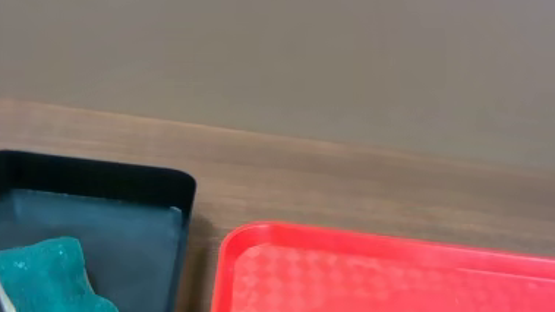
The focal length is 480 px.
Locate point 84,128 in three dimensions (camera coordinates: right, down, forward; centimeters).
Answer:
(-22.8, -3.2, 55.4)

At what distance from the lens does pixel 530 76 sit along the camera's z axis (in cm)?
61.1

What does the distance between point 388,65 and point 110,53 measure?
0.338 m

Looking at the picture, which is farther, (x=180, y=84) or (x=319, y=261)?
(x=180, y=84)

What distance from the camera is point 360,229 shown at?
0.453 m

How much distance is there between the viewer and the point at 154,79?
0.590 m

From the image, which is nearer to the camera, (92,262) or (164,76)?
(92,262)

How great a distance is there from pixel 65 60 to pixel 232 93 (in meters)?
0.206

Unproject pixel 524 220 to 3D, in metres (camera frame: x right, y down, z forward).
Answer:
(0.270, 0.071, 0.523)

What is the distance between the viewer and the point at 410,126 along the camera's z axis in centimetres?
63.5

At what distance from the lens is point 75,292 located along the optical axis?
0.279 metres

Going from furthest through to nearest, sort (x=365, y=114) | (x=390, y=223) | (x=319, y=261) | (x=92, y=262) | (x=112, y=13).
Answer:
(x=365, y=114) → (x=112, y=13) → (x=390, y=223) → (x=319, y=261) → (x=92, y=262)

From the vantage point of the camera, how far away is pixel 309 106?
2.020 ft

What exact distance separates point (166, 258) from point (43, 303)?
11.0 cm

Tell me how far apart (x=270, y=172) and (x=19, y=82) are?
13.20 inches

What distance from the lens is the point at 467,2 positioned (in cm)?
56.7

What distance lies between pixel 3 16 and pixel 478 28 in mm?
557

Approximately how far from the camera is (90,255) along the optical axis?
13.81 inches

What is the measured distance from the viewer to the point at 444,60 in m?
0.597

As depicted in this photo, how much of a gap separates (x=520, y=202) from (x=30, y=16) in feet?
2.002

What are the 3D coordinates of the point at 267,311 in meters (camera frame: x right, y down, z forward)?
(-0.008, 0.111, 0.333)

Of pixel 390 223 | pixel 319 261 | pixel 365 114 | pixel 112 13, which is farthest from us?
pixel 365 114

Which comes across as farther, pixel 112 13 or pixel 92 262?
pixel 112 13
